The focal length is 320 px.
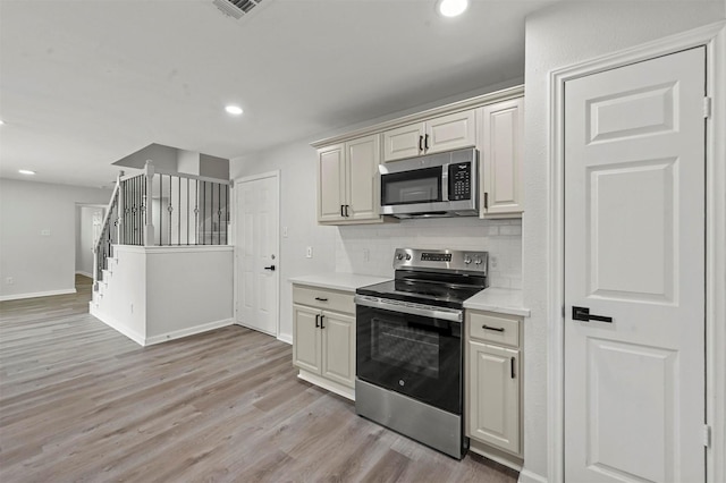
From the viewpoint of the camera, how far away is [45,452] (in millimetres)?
1971

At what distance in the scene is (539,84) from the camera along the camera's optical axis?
5.44ft

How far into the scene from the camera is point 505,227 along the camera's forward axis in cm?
237

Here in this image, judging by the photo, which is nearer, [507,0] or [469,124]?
[507,0]

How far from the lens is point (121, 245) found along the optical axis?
174 inches

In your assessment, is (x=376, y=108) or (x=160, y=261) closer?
(x=376, y=108)

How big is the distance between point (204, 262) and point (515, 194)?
4030 mm

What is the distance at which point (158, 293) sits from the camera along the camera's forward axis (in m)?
3.94

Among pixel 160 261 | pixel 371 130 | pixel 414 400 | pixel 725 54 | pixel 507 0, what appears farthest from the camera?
pixel 160 261

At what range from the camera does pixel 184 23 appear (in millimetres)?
1773

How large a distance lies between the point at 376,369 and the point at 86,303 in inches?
265

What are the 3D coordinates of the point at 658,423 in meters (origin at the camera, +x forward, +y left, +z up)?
(1.39, -1.29, -0.79)

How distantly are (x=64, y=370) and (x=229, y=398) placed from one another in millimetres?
1935

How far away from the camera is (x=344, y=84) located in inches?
98.0

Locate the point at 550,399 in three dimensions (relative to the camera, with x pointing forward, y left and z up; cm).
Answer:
(161, -95, -80)

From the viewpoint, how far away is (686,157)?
1334 millimetres

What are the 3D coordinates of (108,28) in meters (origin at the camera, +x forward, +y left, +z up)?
(1.82, 1.45, 1.21)

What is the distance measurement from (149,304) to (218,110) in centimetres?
248

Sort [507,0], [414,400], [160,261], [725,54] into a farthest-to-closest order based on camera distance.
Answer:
1. [160,261]
2. [414,400]
3. [507,0]
4. [725,54]

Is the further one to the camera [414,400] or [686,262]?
[414,400]

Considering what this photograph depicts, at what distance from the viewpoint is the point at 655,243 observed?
4.59 feet

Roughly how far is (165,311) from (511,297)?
13.1 feet

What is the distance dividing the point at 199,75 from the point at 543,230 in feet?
8.35
